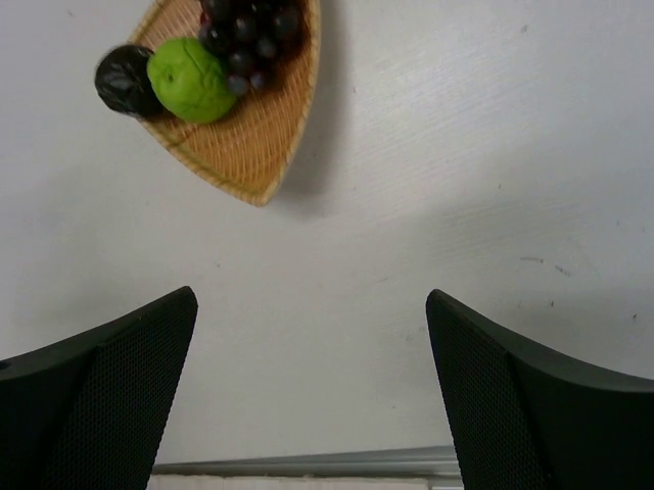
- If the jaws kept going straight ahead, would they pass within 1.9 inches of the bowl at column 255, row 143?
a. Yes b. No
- b. No
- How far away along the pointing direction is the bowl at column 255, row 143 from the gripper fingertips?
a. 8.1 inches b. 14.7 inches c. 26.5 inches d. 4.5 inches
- a. 8.1 inches
